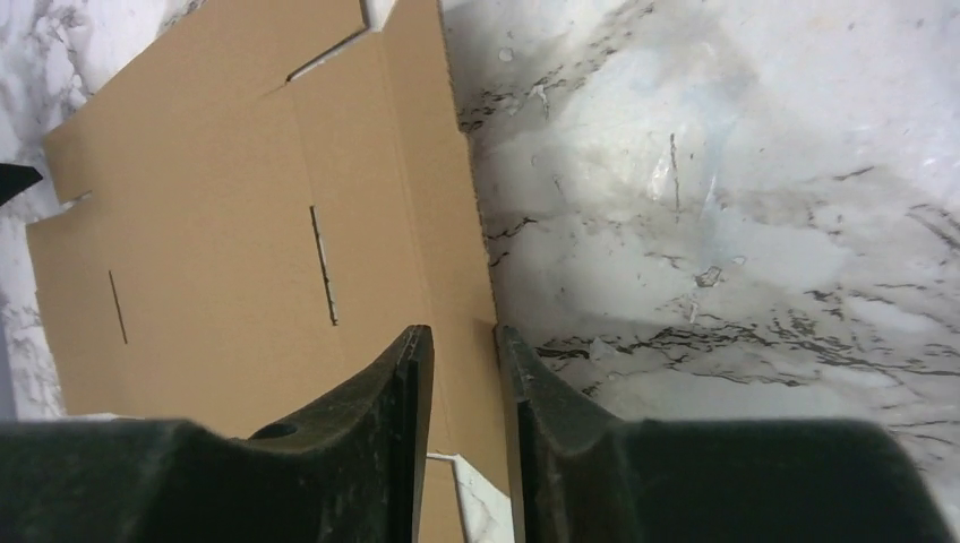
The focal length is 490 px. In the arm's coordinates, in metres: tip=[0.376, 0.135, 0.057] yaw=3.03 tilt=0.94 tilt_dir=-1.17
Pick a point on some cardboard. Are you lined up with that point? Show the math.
Cardboard: at (231, 161)
Going straight down, the gripper lands at: (530, 316)
Gap right in the picture ≈ -0.186 m
Gap up in the picture ≈ 0.073 m
Picture right, in the arm's axes = (cos(yaw), sin(yaw)) = (cos(3.03), sin(3.03)) = (-0.994, 0.111)
Picture up, in the arm's axes = (-sin(yaw), cos(yaw)) = (-0.111, -0.994)
Move = gap right × picture right + gap up × picture up = -0.186 × (-0.994, 0.111) + 0.073 × (-0.111, -0.994) = (0.177, -0.093) m
New position = tip + move = (0.376, 0.135) + (0.177, -0.093) = (0.553, 0.042) m
Length of the move = √(0.177² + (-0.093)²) = 0.200 m
Lined up (within 0.02 m)? 0.200 ≥ 0.02, so no
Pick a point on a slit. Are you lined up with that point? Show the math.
Slit: at (322, 253)
Going straight down, the gripper lands at: (530, 316)
Gap right in the picture ≈ -0.114 m
Gap up in the picture ≈ 0.021 m
Picture right, in the arm's axes = (cos(yaw), sin(yaw)) = (cos(3.03), sin(3.03)) = (-0.994, 0.111)
Picture up, in the arm's axes = (-sin(yaw), cos(yaw)) = (-0.111, -0.994)
Move = gap right × picture right + gap up × picture up = -0.114 × (-0.994, 0.111) + 0.021 × (-0.111, -0.994) = (0.111, -0.034) m
New position = tip + move = (0.376, 0.135) + (0.111, -0.034) = (0.487, 0.101) m
Length of the move = √(0.111² + (-0.034)²) = 0.116 m
Lined up (within 0.02 m)? 0.116 ≥ 0.02, so no
